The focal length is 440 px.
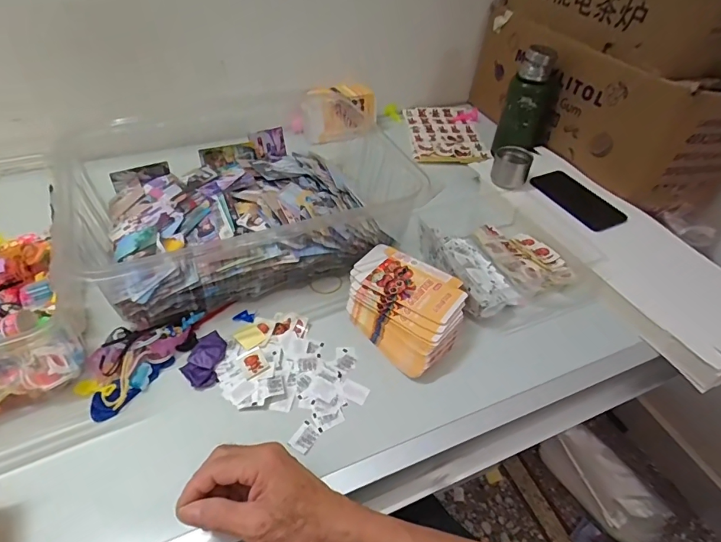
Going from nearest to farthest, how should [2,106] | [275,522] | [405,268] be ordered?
[275,522] < [405,268] < [2,106]

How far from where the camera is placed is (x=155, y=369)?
51.1 centimetres

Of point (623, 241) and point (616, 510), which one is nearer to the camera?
point (623, 241)

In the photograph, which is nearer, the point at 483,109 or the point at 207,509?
the point at 207,509

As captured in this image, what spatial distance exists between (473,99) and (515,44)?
0.210 m

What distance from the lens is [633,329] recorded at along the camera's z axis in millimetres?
597

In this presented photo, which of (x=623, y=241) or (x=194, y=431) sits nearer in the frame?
(x=194, y=431)

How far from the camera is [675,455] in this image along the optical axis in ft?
3.957

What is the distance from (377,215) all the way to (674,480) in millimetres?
1187

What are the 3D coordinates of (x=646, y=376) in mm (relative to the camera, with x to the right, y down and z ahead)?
(376, 138, 577)

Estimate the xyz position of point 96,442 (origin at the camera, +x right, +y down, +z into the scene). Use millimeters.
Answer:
(-281, 183, 468)

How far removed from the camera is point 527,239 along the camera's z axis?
0.729 metres

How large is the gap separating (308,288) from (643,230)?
57.4 cm

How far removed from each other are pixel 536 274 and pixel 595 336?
11.7 cm

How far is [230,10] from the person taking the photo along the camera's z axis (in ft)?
3.083

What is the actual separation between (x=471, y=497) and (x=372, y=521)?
33.93 inches

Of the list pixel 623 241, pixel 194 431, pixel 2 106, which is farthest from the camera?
pixel 2 106

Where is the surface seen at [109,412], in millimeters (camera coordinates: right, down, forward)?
(-270, 152, 473)

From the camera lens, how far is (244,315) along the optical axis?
575mm

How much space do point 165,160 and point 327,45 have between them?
451mm

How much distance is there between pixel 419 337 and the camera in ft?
1.655

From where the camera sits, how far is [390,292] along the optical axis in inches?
21.33

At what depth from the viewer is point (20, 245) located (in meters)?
0.605
